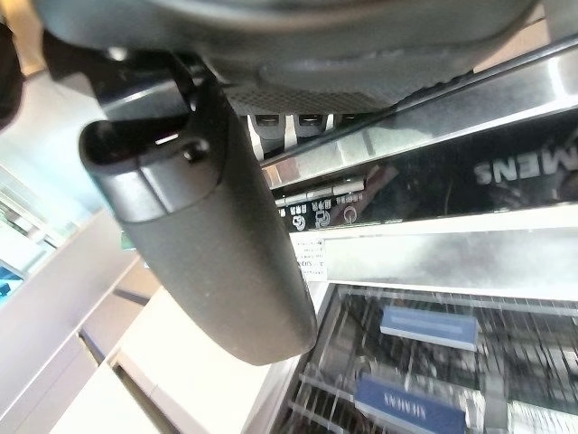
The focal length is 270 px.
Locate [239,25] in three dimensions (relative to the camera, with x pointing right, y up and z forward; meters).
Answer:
(-0.008, 0.031, 0.043)

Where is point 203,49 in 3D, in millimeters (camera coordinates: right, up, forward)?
(-15, 32, 49)

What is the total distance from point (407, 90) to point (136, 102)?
6.0 cm

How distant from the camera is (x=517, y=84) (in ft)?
0.273

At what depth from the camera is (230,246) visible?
6.3 centimetres

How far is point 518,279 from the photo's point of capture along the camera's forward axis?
0.103m

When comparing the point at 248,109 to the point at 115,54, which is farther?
the point at 248,109

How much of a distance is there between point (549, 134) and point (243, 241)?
0.104 meters

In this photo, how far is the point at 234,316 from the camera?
7.8 centimetres

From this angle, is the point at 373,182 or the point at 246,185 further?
the point at 373,182

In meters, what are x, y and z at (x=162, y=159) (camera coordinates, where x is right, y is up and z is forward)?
(-0.024, 0.012, 0.051)

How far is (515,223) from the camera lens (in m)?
0.100

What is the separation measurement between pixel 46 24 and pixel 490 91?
0.114 metres

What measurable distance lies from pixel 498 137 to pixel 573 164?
2.3 centimetres

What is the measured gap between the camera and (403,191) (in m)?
0.117

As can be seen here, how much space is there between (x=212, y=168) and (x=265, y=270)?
31mm

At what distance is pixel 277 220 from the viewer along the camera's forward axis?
7.7 cm

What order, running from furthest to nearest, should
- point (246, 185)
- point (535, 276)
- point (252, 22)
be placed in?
1. point (535, 276)
2. point (246, 185)
3. point (252, 22)

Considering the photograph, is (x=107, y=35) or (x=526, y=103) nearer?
(x=107, y=35)

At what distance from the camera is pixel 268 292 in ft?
0.251

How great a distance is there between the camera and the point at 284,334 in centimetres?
9.1

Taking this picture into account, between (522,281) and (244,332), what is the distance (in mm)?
104

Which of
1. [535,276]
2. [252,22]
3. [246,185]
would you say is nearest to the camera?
[252,22]
